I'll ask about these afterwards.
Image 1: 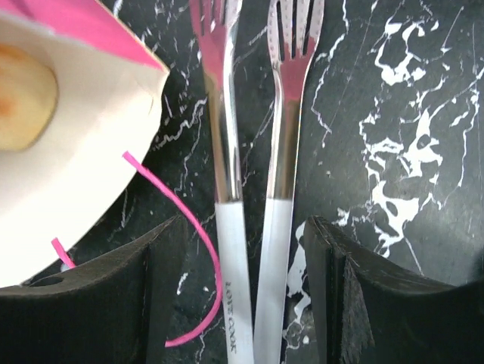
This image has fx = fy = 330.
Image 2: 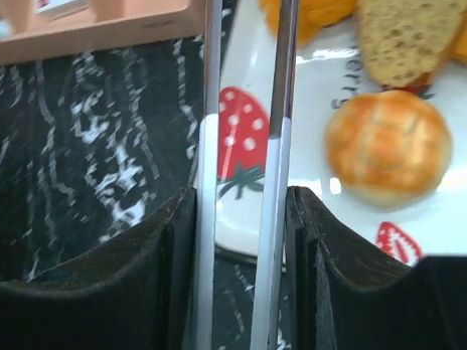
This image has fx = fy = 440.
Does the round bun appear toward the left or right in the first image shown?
left
